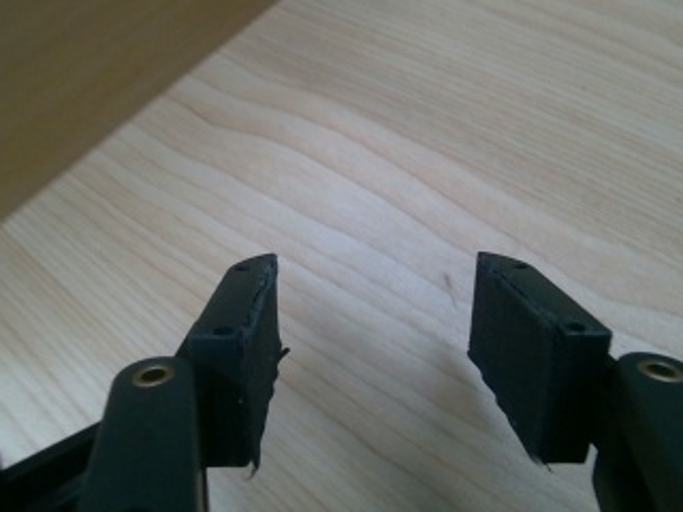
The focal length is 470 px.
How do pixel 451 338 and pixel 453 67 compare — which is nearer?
pixel 451 338

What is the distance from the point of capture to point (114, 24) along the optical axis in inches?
5.38

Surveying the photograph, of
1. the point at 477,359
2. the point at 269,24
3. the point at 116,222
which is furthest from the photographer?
the point at 269,24

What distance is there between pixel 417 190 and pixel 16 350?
11.9 cm

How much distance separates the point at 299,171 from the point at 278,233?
0.023 metres

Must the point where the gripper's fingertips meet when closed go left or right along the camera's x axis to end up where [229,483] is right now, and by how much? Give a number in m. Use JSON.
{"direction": "left", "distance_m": 0.033}

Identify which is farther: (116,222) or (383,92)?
(383,92)

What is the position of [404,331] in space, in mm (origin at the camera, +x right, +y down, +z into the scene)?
(16, 20, 120)

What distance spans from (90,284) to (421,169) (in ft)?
0.337

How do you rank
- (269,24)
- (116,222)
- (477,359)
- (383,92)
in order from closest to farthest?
(477,359), (116,222), (383,92), (269,24)

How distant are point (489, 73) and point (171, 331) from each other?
136 millimetres

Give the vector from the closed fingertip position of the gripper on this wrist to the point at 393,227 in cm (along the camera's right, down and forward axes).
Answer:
(0.8, -1.5, 2.3)

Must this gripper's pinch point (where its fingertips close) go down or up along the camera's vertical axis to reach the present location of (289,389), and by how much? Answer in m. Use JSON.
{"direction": "down", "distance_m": 0.026}

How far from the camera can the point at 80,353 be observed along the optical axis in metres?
0.119

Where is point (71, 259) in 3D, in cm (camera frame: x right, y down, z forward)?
(-7.8, 0.1, 13.3)

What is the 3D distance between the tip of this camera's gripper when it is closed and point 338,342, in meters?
0.019

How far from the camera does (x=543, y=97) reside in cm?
15.8

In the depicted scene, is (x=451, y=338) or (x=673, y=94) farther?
(x=673, y=94)

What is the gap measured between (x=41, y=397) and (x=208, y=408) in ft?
0.238

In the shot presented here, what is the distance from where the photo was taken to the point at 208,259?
0.432 ft

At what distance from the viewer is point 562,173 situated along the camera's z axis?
0.467ft

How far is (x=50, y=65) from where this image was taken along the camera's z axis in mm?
127

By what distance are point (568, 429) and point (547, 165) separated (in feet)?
0.316

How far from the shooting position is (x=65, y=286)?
12.9cm

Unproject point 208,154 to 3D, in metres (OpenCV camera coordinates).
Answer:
(-0.043, -0.033, 0.151)

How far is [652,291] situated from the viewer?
0.403 feet

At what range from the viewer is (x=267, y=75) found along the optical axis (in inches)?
6.60
